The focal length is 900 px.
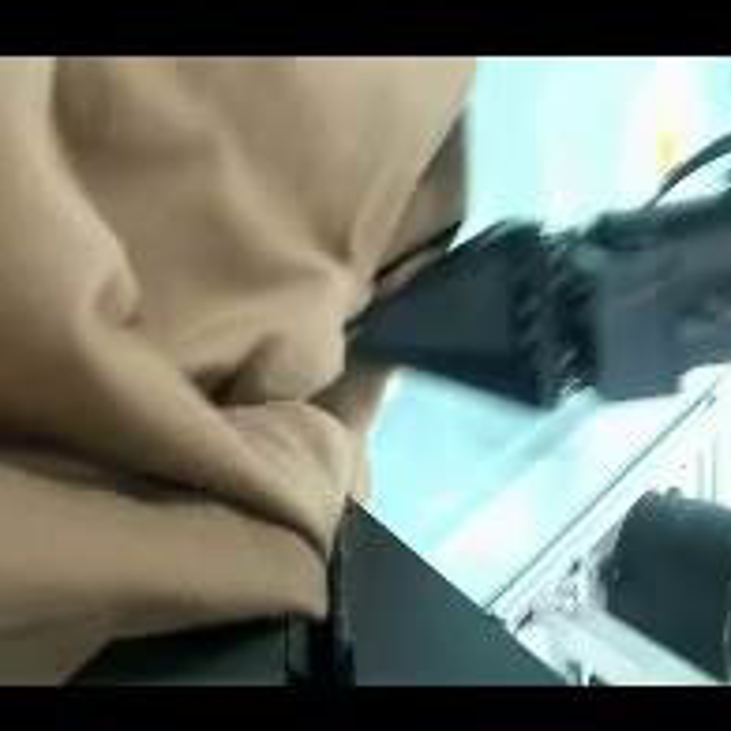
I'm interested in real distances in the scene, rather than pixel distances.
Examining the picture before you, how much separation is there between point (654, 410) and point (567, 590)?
142 millimetres

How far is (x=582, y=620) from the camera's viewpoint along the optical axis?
1.729 ft

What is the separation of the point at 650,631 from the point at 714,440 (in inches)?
8.14

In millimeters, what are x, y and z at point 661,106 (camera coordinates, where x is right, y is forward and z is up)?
(179, 556, 156)

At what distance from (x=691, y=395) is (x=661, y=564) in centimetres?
15.5

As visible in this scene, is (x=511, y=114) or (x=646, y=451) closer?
(x=511, y=114)

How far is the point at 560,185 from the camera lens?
479 millimetres

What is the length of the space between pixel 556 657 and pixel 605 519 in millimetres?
91

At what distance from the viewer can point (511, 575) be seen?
49.3 cm

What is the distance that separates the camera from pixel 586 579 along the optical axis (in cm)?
54.6

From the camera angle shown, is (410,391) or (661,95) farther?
(661,95)

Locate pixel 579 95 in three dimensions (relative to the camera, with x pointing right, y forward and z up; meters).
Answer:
(0.112, 0.482, 0.142)

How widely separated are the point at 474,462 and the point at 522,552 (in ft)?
0.276

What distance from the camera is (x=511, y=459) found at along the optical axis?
0.471 m

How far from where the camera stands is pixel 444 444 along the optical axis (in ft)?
1.391

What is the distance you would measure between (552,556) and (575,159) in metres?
0.222

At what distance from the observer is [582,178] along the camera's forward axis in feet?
1.628

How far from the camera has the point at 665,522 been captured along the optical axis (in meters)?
0.559

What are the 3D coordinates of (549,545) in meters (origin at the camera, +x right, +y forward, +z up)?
(0.105, 0.517, -0.103)

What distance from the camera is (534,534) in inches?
19.86
